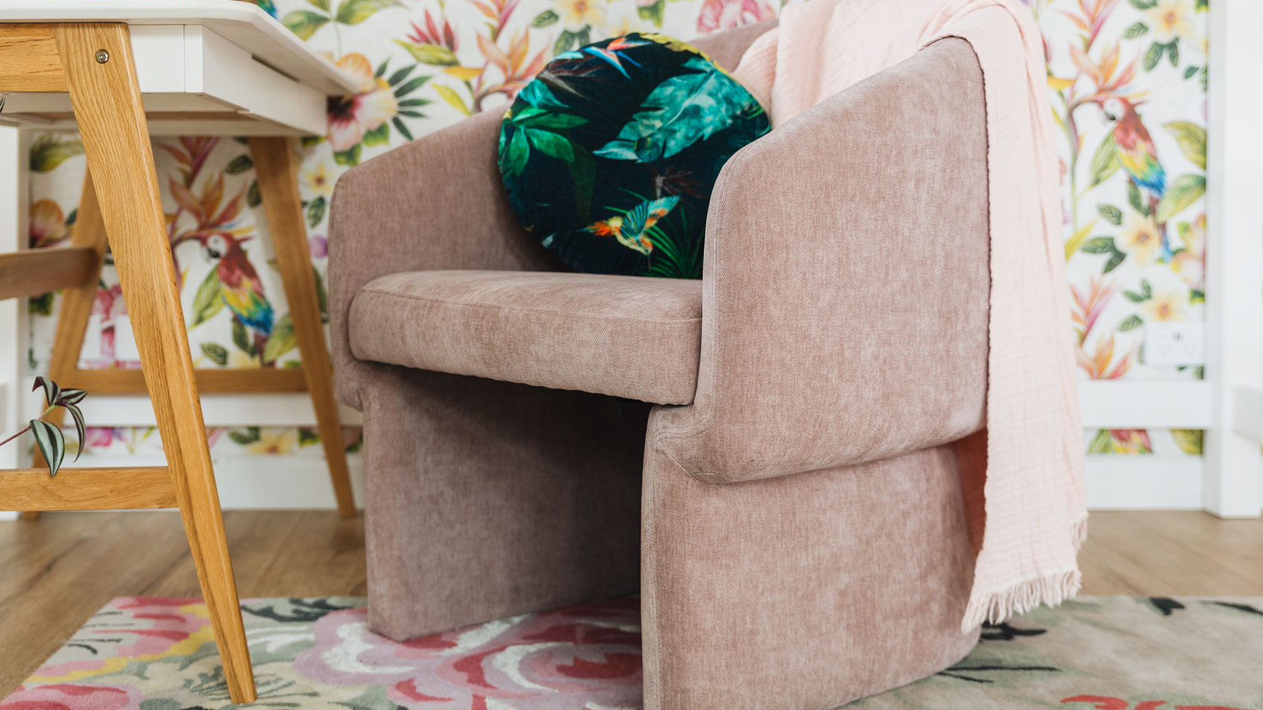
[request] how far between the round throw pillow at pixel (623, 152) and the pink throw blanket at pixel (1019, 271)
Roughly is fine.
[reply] 50 centimetres
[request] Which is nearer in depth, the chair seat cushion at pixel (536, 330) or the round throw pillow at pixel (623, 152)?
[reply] The chair seat cushion
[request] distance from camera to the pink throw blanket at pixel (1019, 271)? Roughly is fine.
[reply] 138 centimetres
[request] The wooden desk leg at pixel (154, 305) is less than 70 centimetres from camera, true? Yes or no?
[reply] No
